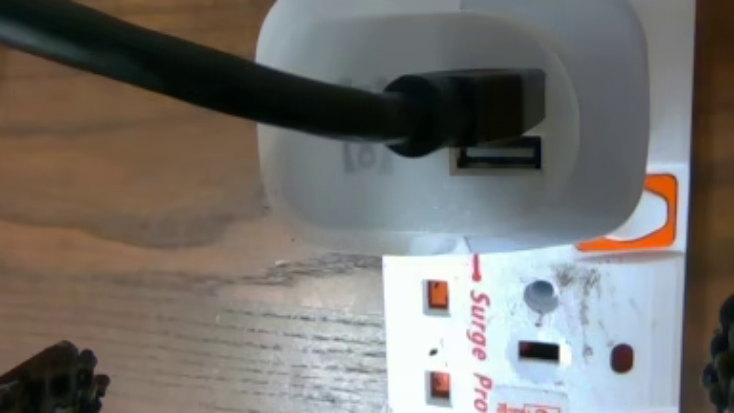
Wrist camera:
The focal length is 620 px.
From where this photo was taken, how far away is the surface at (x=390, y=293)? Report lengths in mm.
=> 146 millimeters
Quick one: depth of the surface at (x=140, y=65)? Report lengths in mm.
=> 47 millimeters
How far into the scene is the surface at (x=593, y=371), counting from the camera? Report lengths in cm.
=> 13.6 centimeters
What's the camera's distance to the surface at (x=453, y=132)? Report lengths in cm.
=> 6.4 centimeters
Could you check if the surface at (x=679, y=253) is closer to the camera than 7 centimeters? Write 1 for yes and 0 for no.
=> 0
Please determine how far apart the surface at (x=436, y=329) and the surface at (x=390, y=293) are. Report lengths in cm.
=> 1.3 centimeters
